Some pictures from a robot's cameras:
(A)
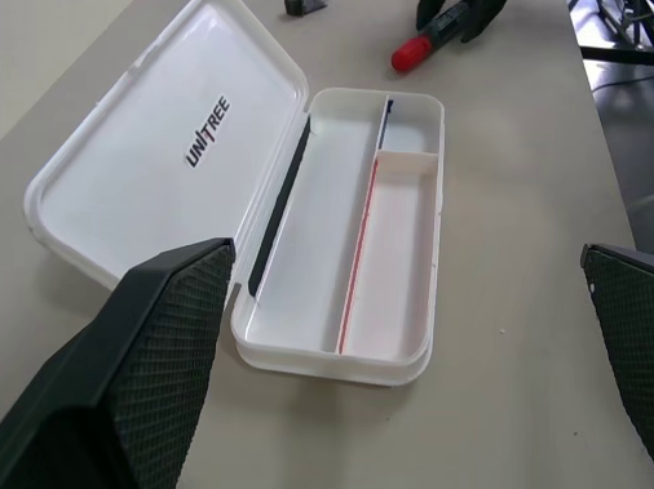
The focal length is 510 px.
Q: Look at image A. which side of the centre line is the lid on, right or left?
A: left
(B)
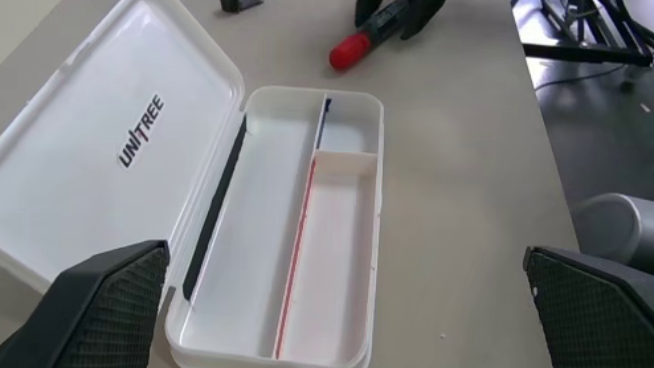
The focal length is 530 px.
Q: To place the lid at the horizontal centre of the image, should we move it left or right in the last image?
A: right
